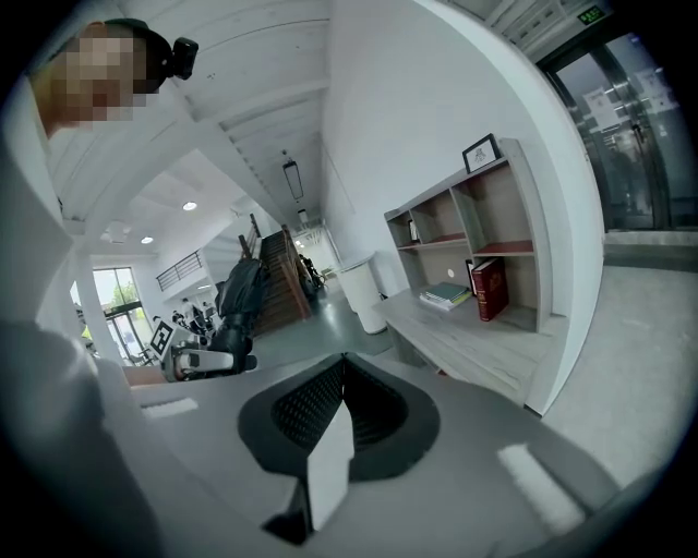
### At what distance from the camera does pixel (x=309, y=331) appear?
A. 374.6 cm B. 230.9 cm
B

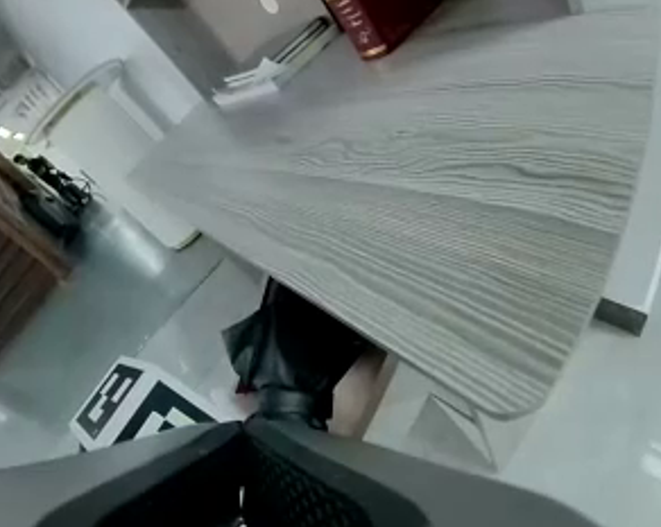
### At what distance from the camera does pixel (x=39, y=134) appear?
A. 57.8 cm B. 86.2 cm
B

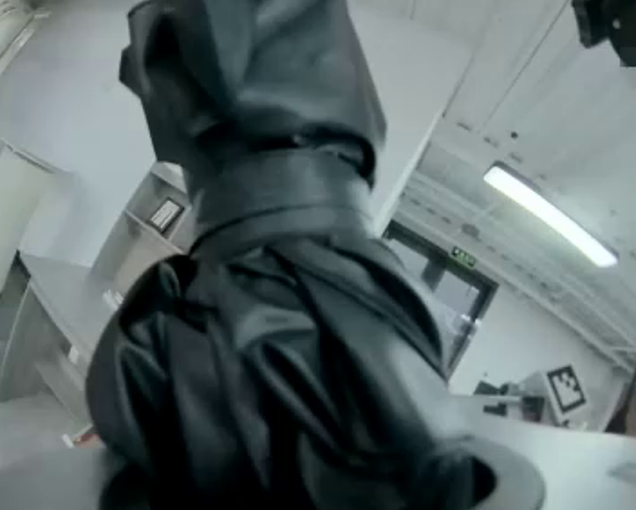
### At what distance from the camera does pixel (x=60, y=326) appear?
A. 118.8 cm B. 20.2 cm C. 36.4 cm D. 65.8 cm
D

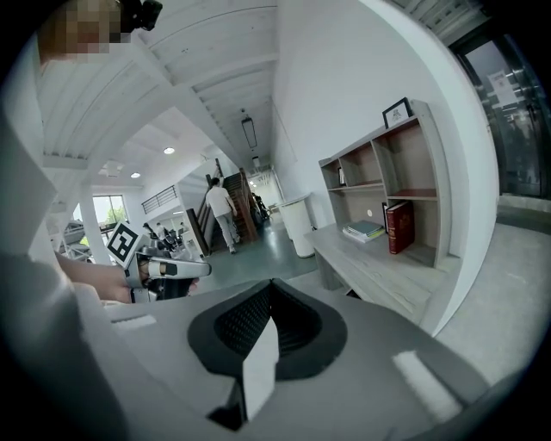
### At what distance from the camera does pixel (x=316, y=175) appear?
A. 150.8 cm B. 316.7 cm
A

